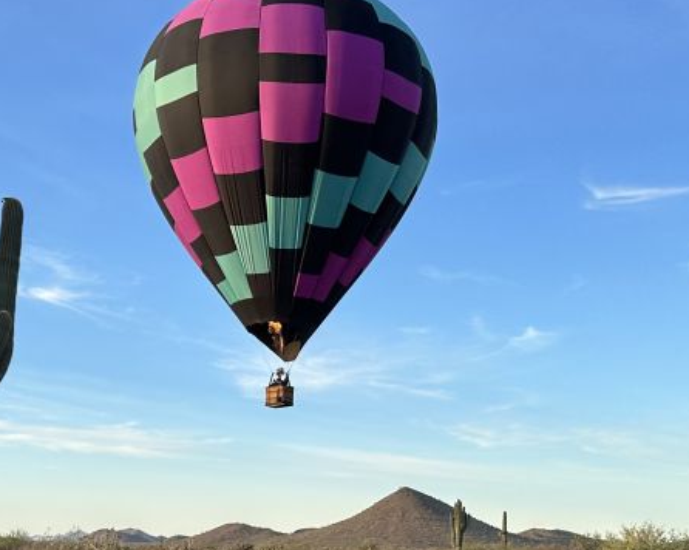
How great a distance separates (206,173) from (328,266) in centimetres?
219

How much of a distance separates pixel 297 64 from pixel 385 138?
164 cm

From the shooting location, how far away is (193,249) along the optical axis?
14.3m

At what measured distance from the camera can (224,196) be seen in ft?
43.8

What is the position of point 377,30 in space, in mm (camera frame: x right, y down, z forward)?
(464, -3536, 14094)

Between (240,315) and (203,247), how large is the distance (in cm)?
115

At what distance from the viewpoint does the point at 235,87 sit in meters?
13.2

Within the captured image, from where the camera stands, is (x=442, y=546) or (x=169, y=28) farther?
(x=442, y=546)

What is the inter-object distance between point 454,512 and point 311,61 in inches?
1400

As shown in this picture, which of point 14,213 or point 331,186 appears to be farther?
point 14,213

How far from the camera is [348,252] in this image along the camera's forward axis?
1395 cm

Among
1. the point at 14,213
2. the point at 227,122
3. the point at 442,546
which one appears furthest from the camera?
the point at 442,546

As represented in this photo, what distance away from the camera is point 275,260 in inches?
524

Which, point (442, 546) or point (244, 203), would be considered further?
point (442, 546)

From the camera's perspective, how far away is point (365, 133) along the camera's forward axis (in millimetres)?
13487

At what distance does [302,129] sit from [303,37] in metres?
1.35

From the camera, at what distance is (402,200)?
14.6m

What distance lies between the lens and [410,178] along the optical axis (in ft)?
47.9

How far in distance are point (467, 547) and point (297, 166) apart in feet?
115

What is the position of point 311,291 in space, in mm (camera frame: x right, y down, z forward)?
(-493, 240, 13778)

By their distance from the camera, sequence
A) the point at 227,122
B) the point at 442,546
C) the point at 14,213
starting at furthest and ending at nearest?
the point at 442,546 > the point at 14,213 > the point at 227,122

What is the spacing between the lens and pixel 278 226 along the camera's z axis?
13.2m

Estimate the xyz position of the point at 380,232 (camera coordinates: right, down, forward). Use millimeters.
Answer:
(542, -638, 14519)
